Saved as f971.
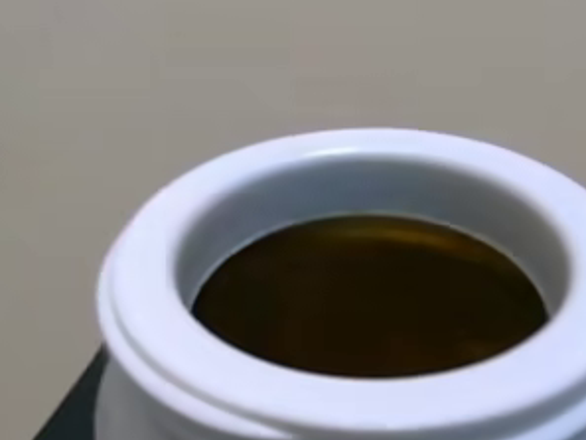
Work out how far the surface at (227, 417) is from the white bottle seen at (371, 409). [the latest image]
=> They're about 1.2 cm apart.
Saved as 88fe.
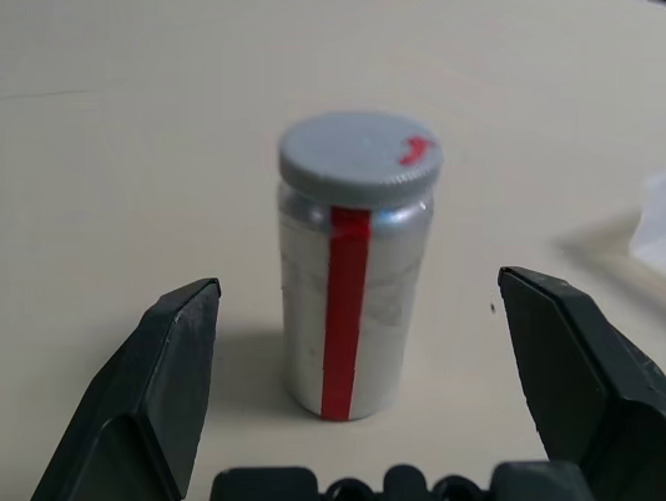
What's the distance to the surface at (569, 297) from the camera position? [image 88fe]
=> Around 9.9 cm.
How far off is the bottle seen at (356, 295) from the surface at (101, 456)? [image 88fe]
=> Looks like 8.9 cm.
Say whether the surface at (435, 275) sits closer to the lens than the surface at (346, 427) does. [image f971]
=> no
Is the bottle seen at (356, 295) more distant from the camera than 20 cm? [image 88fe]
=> no
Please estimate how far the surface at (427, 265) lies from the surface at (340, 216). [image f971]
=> Somewhere around 1.2 cm.
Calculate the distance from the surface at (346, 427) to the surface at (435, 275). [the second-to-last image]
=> Around 3.8 cm.
